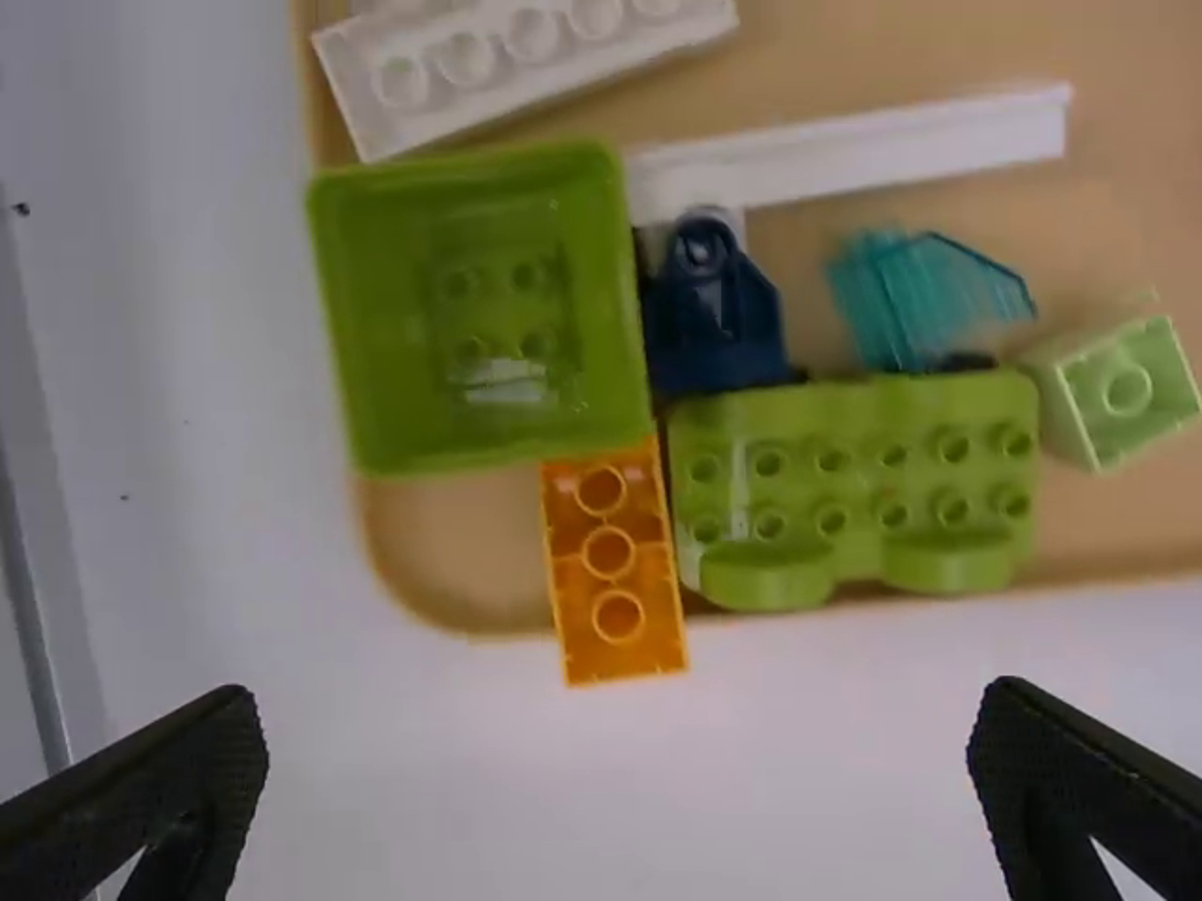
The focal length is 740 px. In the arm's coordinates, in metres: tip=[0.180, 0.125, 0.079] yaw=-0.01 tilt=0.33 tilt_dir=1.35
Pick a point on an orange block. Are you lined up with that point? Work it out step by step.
Orange block: at (607, 539)
Where the gripper would land: (595, 548)
Offset right in the picture ≈ 0.003 m
Offset up in the picture ≈ 0.002 m
Picture right, in the arm's axes = (cos(yaw), sin(yaw)) = (cos(-0.01), sin(-0.01)) = (1.000, -0.010)
Picture up, in the arm's axes = (-sin(yaw), cos(yaw)) = (0.010, 1.000)
Move = offset right * picture right + offset up * picture up = 0.003 * (1.000, -0.010) + 0.002 * (0.010, 1.000) = (0.003, 0.002) m
Target = tip + move = (0.180, 0.125) + (0.003, 0.002) = (0.183, 0.127) m
Length of the move = sqrt(0.003^2 + 0.002^2) = 0.004 m
Lined up (within 0.02 m)? 0.004 < 0.02, so yes
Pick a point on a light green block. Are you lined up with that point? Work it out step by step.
Light green block: at (1116, 385)
Where the gripper would land: (595, 548)
Offset right in the picture ≈ 0.134 m
Offset up in the picture ≈ 0.039 m
Picture right, in the arm's axes = (cos(yaw), sin(yaw)) = (cos(-0.01), sin(-0.01)) = (1.000, -0.010)
Picture up, in the arm's axes = (-sin(yaw), cos(yaw)) = (0.010, 1.000)
Move = offset right * picture right + offset up * picture up = 0.134 * (1.000, -0.010) + 0.039 * (0.010, 1.000) = (0.134, 0.038) m
Target = tip + move = (0.180, 0.125) + (0.134, 0.038) = (0.314, 0.163) m
Length of the move = sqrt(0.134^2 + 0.038^2) = 0.139 m
Lined up (within 0.02 m)? 0.139 >= 0.02, so no
